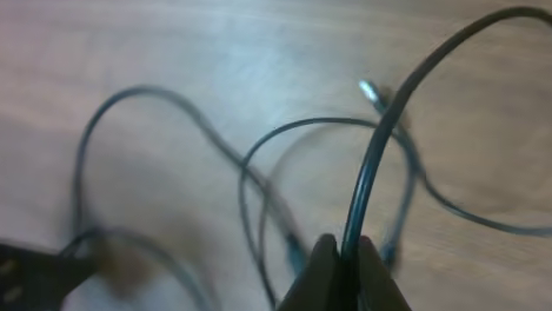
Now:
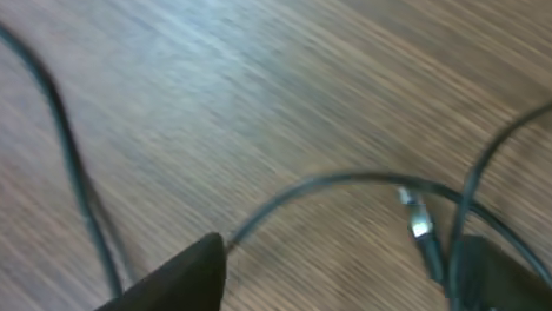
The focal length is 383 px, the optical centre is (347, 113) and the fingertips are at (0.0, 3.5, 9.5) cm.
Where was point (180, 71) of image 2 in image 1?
[248, 72]
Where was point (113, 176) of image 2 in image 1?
[235, 136]
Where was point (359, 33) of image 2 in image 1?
[347, 14]
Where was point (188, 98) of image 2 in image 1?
[257, 83]
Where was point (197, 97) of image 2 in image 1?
[260, 80]
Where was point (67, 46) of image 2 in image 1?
[190, 85]
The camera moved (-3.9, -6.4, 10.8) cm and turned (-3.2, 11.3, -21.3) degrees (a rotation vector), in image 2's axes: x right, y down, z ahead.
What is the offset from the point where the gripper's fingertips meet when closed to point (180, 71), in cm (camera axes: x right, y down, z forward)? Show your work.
In image 1: (248, 72)
Lens distortion: small
Without the rotation = (248, 72) rotated by (3.2, -11.3, 21.3) degrees = (191, -4)
Parallax in y = -4 - 71 = -75 px
Pixels from centre = -4 - 113 = -117 px
Depth = (focal length * move down - pixels from centre * move ahead) / parallax = (383 * (-6.4) - (-117) * 10.8) / (-75) = (-2451.2 - (-1263.6)) / (-75) = -1187.6 / (-75) = 15.8 cm
Right of the camera = (x - centre x) * depth / focal length = (180 - 347) * 15.8 / 383 = -6.9 cm
Down from the camera = (y - centre y) * depth / focal length = (71 - 113) * 15.8 / 383 = -1.7 cm
From the fingertips = (right, down, depth) - fingertips = (-6.9, -1.7, 15.8) - (0.0, 3.5, 9.5) = (-6.9, -5.2, 6.3) cm
Between the fingers? no
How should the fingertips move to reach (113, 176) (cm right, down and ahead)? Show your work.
In image 1: (235, 136)
Lens distortion: small
Without the rotation = (235, 136) rotated by (3.2, -11.3, 21.3) degrees = (152, 56)
Parallax in y = 56 - 176 = -120 px
Pixels from centre = 56 - 113 = -57 px
Depth = (focal length * move down - pixels from centre * move ahead) / parallax = (383 * (-6.4) - (-57) * 10.8) / (-120) = (-2451.2 - (-615.6)) / (-120) = -1835.6 / (-120) = 15.3 cm
Right of the camera = (x - centre x) * depth / focal length = (113 - 347) * 15.3 / 383 = -9.3 cm
Down from the camera = (y - centre y) * depth / focal length = (176 - 113) * 15.3 / 383 = 2.5 cm
From the fingertips = (right, down, depth) - fingertips = (-9.3, 2.5, 15.3) - (0.0, 3.5, 9.5) = (-9.3, -1.0, 5.8) cm
Between the fingers? no
